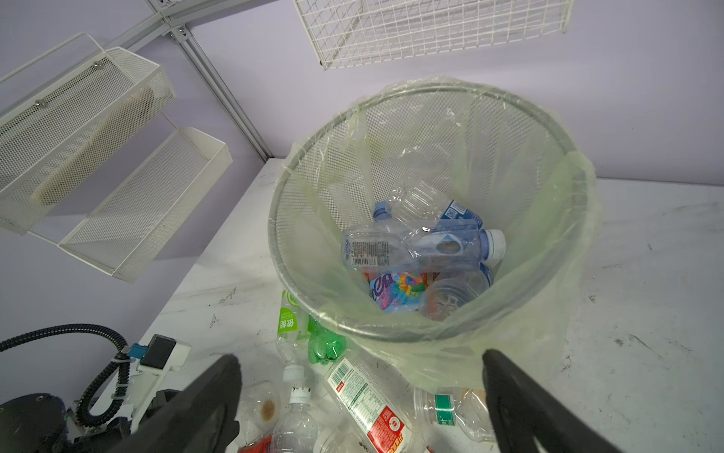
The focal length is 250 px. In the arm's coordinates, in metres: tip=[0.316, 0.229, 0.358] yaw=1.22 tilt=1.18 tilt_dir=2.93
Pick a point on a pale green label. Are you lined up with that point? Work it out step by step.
Pale green label: at (443, 400)
Going straight down, the gripper lands at: (434, 419)
Offset right in the image: about 0.015 m
Offset up in the image: about 0.017 m
Image right, in the arm's axes = (cos(yaw), sin(yaw)) = (cos(1.22), sin(1.22)) = (0.344, 0.939)
Image up, in the arm's axes = (-sin(yaw), cos(yaw)) = (-0.939, 0.344)
Move = offset right * image right + offset up * image up = 0.015 * (0.344, 0.939) + 0.017 * (-0.939, 0.344) = (-0.011, 0.020) m
Target = tip + move = (0.316, 0.229) + (-0.011, 0.020) = (0.305, 0.249) m
Length of the move = sqrt((-0.011)^2 + 0.020^2) = 0.023 m
Lined up (within 0.02 m)? 0.023 >= 0.02, so no
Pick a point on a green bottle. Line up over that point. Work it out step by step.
Green bottle: at (328, 345)
Going straight down, the gripper lands at: (434, 419)
Offset right in the image: about -0.145 m
Offset up in the image: about 0.091 m
Image right, in the arm's axes = (cos(yaw), sin(yaw)) = (cos(1.22), sin(1.22)) = (0.344, 0.939)
Image up, in the arm's axes = (-sin(yaw), cos(yaw)) = (-0.939, 0.344)
Move = offset right * image right + offset up * image up = -0.145 * (0.344, 0.939) + 0.091 * (-0.939, 0.344) = (-0.135, -0.105) m
Target = tip + move = (0.316, 0.229) + (-0.135, -0.105) = (0.181, 0.124) m
Length of the move = sqrt((-0.135)^2 + (-0.105)^2) = 0.171 m
Lined up before moving (within 0.02 m)? 0.171 >= 0.02, so no
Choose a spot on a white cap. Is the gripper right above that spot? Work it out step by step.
White cap: at (292, 375)
Going straight down, the gripper lands at: (434, 419)
Offset right in the image: about -0.209 m
Offset up in the image: about 0.058 m
Image right, in the arm's axes = (cos(yaw), sin(yaw)) = (cos(1.22), sin(1.22)) = (0.344, 0.939)
Image up, in the arm's axes = (-sin(yaw), cos(yaw)) = (-0.939, 0.344)
Move = offset right * image right + offset up * image up = -0.209 * (0.344, 0.939) + 0.058 * (-0.939, 0.344) = (-0.126, -0.176) m
Target = tip + move = (0.316, 0.229) + (-0.126, -0.176) = (0.190, 0.053) m
Length of the move = sqrt((-0.126)^2 + (-0.176)^2) = 0.216 m
Lined up (within 0.02 m)? 0.216 >= 0.02, so no
